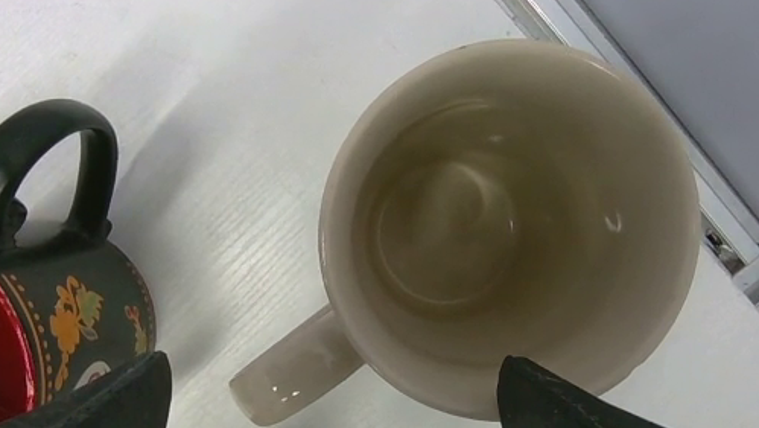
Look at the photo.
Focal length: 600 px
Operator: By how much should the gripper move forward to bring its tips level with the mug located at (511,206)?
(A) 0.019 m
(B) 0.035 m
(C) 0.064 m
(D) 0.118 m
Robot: D
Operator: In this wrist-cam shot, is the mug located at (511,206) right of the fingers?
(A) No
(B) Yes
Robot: B
